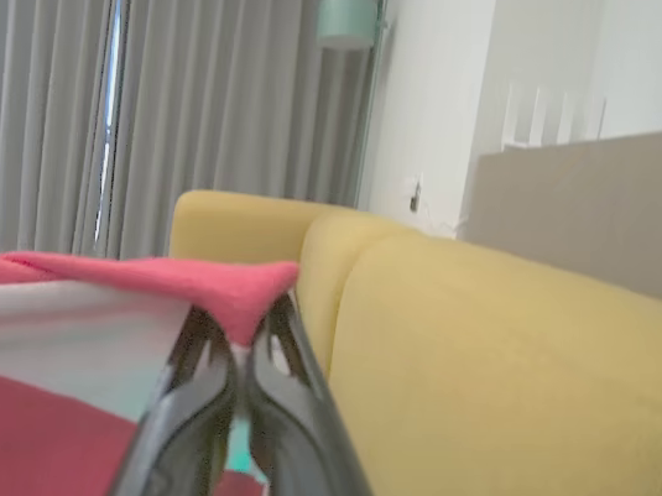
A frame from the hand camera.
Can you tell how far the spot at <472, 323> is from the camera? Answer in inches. Approx. 26.5 in
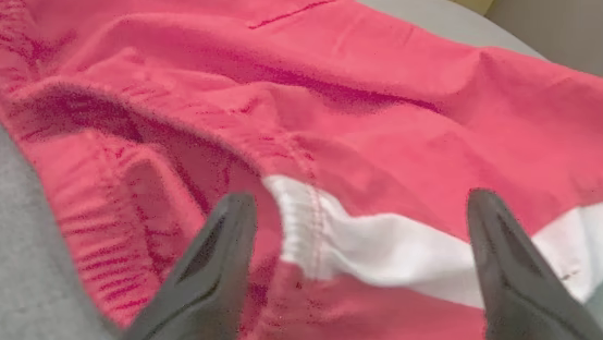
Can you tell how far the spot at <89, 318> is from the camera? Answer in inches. Approx. 5.2 in
